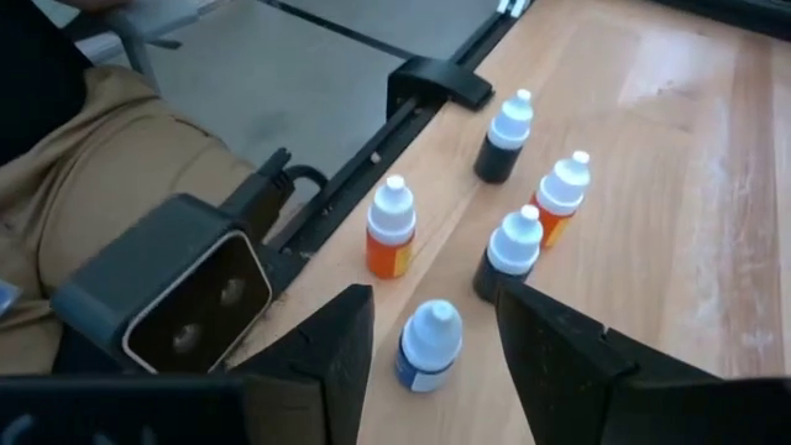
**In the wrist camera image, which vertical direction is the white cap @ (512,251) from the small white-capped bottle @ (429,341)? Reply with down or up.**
up

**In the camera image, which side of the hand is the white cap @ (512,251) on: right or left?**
right

